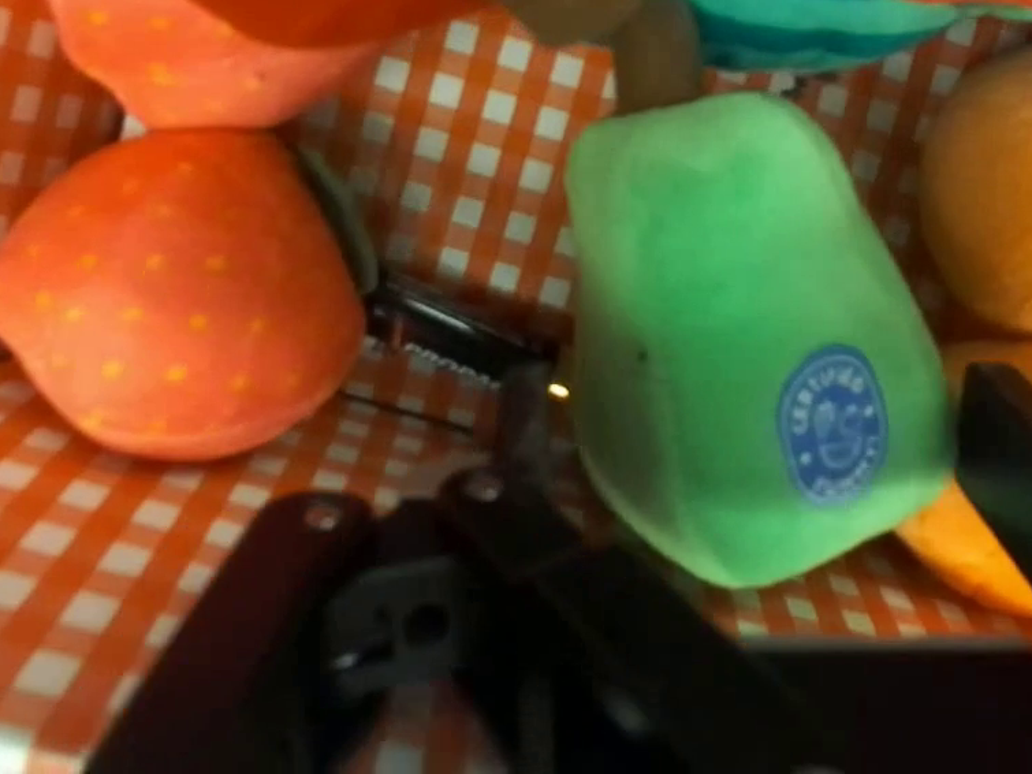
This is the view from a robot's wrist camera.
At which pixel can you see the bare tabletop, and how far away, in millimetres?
I can't see the bare tabletop here.
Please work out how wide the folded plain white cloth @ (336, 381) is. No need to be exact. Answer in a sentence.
No folded plain white cloth in view, so I can't say.
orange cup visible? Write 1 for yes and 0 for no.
0
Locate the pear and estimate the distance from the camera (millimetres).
(733, 270), 147 mm
